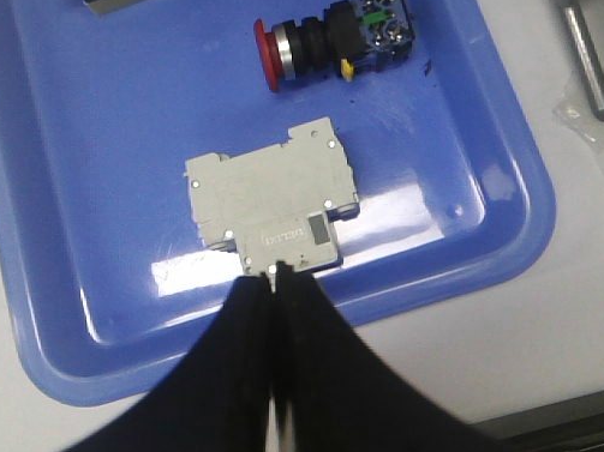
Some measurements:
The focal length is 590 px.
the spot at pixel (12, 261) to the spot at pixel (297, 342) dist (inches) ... 10.0
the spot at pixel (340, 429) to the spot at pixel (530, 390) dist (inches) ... 10.0
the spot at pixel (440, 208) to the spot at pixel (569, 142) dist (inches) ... 2.8
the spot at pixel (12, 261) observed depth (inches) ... 11.6
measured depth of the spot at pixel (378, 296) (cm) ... 28.0
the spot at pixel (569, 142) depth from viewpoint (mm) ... 301
